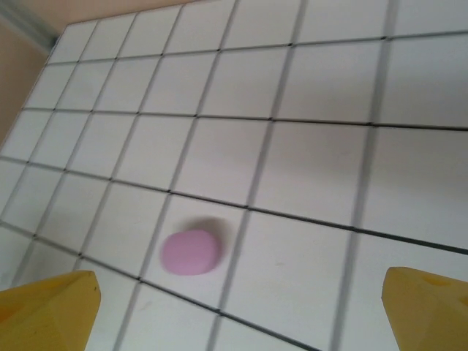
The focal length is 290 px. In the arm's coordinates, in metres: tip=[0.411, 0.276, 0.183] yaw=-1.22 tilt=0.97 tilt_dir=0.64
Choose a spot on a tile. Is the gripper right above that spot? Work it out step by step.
Tile: at (312, 164)
Where the gripper would land: (320, 303)
Error right in the image ≈ 0.010 m, after correcting for the viewing angle (in raw pixels, the point is left of the landing spot)
Error up in the image ≈ 0.122 m
Image right, in the arm's axes = (cos(yaw), sin(yaw)) = (cos(-1.22), sin(-1.22)) = (0.344, -0.939)
Image up, in the arm's axes = (-sin(yaw), cos(yaw)) = (0.939, 0.344)
Move = error right * image right + error up * image up = 0.010 * (0.344, -0.939) + 0.122 * (0.939, 0.344) = (0.118, 0.033) m
Target = tip + move = (0.411, 0.276) + (0.118, 0.033) = (0.529, 0.309) m
Distance to move = sqrt(0.118^2 + 0.033^2) = 0.123 m
Lined up (within 0.02 m)? 0.123 >= 0.02, so no
